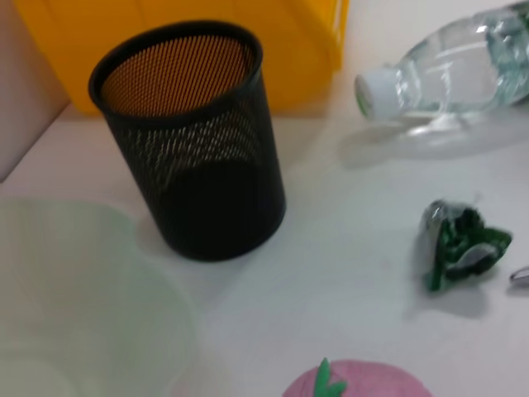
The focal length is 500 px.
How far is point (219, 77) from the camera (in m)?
0.280
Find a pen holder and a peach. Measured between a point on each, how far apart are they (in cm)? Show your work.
Pen holder: at (197, 140), depth ≈ 22.5 cm
Peach: at (356, 384), depth ≈ 22.2 cm
Gap across the image ≈ 12.8 cm
Depth gap = 22.5 - 22.2 = 0.3 cm
Distance = sqrt(gap across the image^2 + depth gap^2) = sqrt(12.8^2 + 0.3^2) = 12.8 cm
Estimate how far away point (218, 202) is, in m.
0.256
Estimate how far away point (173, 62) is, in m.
0.274
